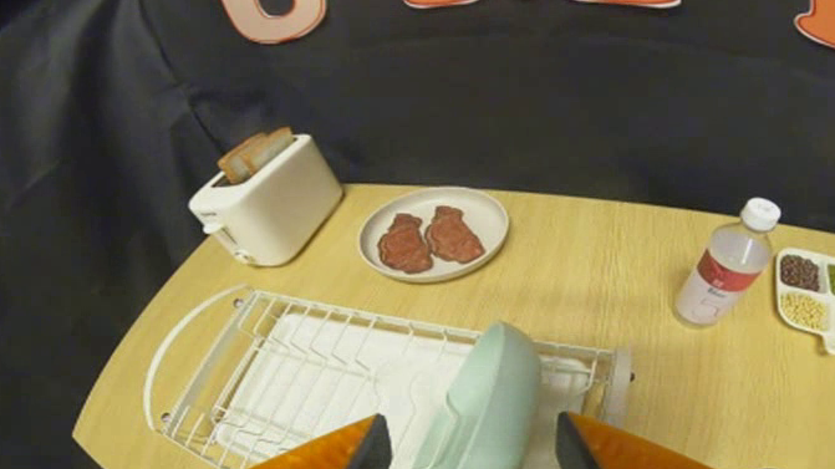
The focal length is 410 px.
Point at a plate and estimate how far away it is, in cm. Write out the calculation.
Position in the image: (484, 212)
Endpoints: (359, 247), (508, 222)
Span in pixels = sqrt((508 - 359)**2 + (247 - 222)**2) = 151 px
Physical span ~ 20.1 cm
Distance = focal length * physical span / span in pixels = 410 * 20.1 / 151 = 54.6 cm
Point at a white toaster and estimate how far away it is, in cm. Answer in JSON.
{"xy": [264, 214], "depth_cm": 48.7}
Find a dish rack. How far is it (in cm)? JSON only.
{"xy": [314, 363], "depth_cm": 42.9}
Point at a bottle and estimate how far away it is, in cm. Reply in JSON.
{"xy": [733, 258], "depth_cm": 28.7}
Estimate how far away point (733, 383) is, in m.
0.336
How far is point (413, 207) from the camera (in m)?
0.571
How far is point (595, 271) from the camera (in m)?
0.455
